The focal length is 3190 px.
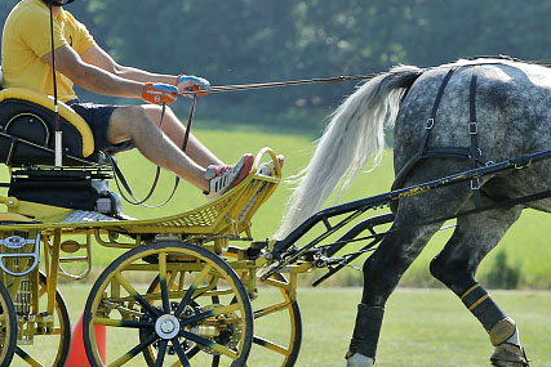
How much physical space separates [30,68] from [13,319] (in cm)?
141

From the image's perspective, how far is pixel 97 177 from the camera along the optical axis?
16456mm

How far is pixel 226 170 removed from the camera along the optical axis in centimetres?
1620

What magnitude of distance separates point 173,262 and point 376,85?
101 inches

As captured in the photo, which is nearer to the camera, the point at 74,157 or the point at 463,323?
the point at 74,157

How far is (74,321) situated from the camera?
3220cm

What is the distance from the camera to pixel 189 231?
16280mm

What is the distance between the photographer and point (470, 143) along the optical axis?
17425 mm

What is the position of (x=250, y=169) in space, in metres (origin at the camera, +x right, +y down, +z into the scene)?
(-0.12, -0.07, 16.05)

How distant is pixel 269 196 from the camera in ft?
54.1

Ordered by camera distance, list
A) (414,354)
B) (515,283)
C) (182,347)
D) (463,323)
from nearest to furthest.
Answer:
(182,347) < (414,354) < (463,323) < (515,283)

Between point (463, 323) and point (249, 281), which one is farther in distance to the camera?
point (463, 323)

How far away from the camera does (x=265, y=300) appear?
44.3 meters

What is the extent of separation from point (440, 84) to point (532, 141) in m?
0.85

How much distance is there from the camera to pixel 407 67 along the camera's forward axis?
19.5 metres

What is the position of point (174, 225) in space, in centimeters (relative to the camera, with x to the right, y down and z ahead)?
(-51, 22, 1624)

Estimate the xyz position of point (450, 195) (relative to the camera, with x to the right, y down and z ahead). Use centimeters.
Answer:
(96, 6, 1741)

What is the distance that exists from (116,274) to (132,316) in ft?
0.77

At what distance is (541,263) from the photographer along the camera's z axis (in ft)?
183

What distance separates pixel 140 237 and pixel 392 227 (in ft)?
5.27

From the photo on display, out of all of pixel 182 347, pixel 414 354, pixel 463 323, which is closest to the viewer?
pixel 182 347

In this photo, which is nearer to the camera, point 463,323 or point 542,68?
point 542,68

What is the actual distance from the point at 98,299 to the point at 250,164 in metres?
1.03
